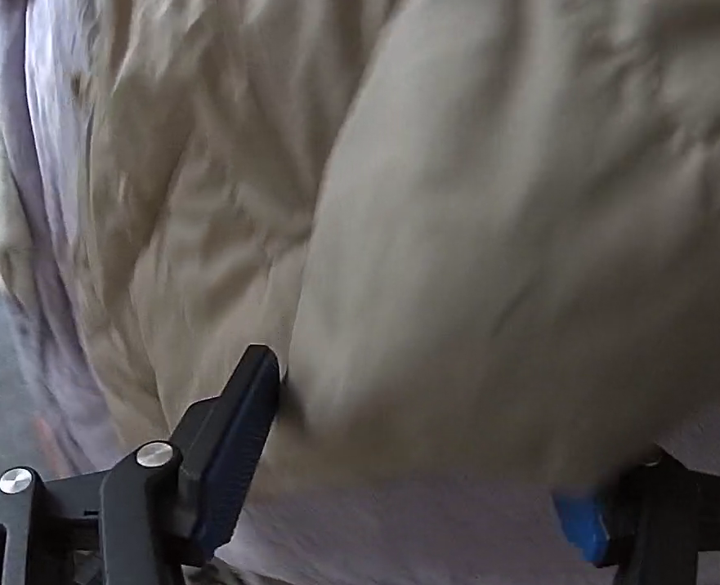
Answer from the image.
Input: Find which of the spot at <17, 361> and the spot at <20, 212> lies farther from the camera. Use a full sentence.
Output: Out of the spot at <17, 361> and the spot at <20, 212>, the one further from the camera is the spot at <17, 361>.
